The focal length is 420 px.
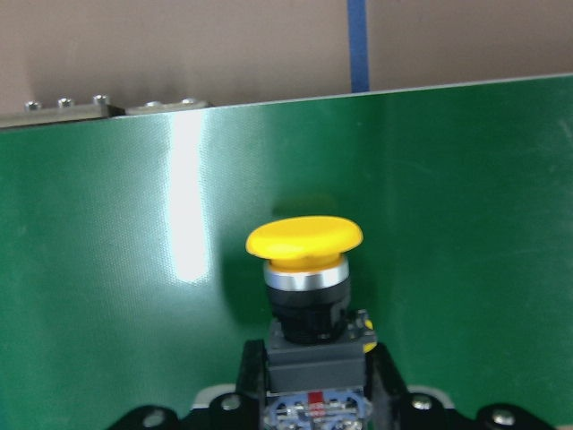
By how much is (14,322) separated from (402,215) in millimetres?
164

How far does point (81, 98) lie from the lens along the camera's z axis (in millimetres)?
226

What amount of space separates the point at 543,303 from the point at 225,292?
129mm

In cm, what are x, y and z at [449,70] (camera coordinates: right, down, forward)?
(8.7, -7.9, 22.4)

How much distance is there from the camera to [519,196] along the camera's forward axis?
163 millimetres

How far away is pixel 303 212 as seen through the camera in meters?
0.165

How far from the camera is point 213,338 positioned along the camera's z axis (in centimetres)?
17.1

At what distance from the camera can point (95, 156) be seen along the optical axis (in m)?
0.162

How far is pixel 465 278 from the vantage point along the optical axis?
0.167 meters

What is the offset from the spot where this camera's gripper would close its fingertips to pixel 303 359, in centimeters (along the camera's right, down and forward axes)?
(-0.7, -1.0, -2.2)

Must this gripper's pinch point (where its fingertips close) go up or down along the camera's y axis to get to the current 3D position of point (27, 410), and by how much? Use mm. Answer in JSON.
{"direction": "down", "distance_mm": 25}

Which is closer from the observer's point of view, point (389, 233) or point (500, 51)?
point (389, 233)

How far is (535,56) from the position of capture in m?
0.223

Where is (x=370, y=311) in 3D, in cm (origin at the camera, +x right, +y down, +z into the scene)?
(3.3, 3.9, 17.0)

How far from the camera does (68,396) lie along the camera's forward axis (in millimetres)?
174

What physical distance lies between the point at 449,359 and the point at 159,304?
12.1 centimetres

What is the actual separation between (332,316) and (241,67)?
0.147 meters

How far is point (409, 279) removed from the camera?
168 mm

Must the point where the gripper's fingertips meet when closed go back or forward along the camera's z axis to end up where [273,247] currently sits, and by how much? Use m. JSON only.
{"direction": "back", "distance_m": 0.022}

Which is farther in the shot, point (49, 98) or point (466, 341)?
point (49, 98)

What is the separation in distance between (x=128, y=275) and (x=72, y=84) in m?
0.123

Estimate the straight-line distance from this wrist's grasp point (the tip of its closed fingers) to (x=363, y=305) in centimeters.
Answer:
2.9

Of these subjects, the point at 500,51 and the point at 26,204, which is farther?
the point at 500,51

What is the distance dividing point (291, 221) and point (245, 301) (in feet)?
0.134

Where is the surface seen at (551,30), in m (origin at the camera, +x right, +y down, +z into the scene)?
(0.141, -0.100, 0.222)
